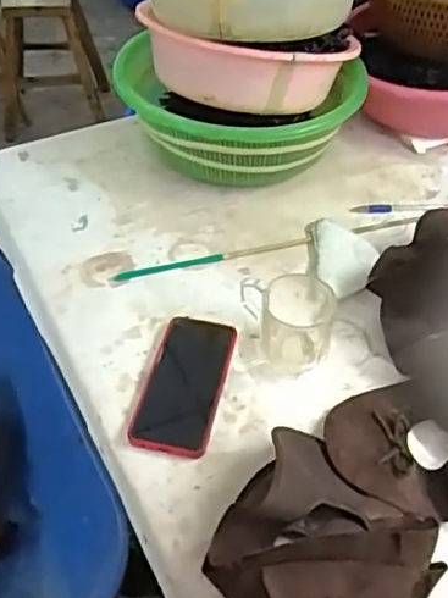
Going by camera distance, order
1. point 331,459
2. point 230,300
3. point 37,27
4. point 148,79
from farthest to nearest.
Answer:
point 37,27 → point 148,79 → point 230,300 → point 331,459

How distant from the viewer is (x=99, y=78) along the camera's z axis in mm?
2574

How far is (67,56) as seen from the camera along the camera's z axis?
2.37m

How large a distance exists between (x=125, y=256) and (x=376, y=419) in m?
0.36

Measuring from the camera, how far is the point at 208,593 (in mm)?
581

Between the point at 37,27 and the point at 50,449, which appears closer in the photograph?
the point at 50,449

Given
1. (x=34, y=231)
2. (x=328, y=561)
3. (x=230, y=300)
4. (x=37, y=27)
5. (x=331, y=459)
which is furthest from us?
(x=37, y=27)

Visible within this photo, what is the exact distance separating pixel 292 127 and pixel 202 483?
17.16 inches

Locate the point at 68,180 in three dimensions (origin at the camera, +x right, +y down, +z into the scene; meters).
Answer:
(-0.210, -0.163, 0.942)

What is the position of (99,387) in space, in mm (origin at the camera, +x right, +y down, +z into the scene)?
(-125, 88, 709)

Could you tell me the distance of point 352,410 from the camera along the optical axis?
689mm

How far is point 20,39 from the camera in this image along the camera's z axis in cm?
204.5

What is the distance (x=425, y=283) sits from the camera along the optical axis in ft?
2.34

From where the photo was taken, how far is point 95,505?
79.2 cm

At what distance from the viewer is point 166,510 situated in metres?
0.62

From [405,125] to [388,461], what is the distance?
51.9 cm

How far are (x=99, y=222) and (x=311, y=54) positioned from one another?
337 mm

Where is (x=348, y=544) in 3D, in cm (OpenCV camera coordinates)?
(9.5, 18.6, 53.4)

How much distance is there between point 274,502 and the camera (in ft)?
1.85

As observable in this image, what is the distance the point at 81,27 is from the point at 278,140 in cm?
186.6

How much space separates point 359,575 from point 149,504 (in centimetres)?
19.6

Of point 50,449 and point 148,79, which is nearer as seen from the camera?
point 50,449
